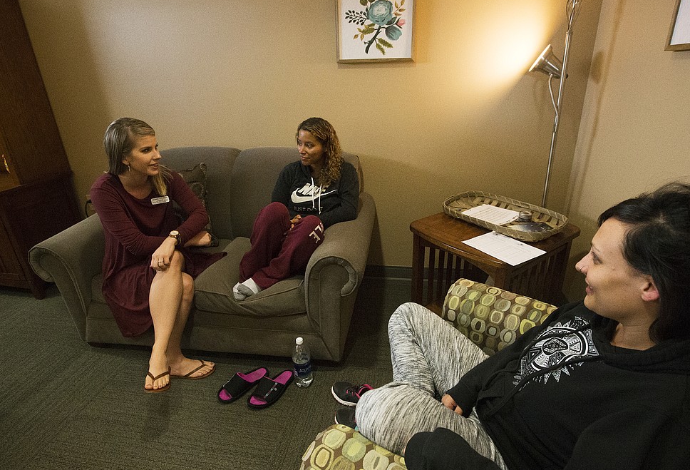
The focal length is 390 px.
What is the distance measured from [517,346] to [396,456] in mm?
456

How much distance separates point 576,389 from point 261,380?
1354 mm

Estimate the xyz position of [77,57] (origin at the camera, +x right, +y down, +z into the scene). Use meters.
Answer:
(-1.68, -1.12, 2.51)

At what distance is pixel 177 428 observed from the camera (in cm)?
159

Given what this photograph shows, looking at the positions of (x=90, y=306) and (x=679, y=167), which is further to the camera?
(x=90, y=306)

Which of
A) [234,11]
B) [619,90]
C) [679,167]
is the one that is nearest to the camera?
[679,167]

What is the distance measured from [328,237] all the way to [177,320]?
30.9 inches

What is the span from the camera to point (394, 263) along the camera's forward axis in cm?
270

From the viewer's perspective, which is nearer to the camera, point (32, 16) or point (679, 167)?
point (679, 167)

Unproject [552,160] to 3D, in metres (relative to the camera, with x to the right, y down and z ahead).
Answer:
(1.10, -0.40, 2.00)

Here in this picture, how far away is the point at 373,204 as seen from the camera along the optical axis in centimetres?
228

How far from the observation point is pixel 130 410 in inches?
66.5

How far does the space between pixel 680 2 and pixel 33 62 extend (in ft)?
11.1

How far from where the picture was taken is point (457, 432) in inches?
35.8

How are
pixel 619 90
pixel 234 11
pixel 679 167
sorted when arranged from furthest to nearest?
pixel 234 11
pixel 619 90
pixel 679 167

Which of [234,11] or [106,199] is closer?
[106,199]

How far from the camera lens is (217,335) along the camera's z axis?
6.09 feet

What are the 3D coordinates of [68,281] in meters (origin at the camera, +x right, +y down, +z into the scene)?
(-1.30, 0.22, 1.87)

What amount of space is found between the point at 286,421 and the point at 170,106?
2.04 metres

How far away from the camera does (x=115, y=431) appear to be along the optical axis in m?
1.60

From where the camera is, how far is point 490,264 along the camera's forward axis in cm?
154

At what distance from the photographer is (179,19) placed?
7.55 ft

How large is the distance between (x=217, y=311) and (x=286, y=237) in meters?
0.46
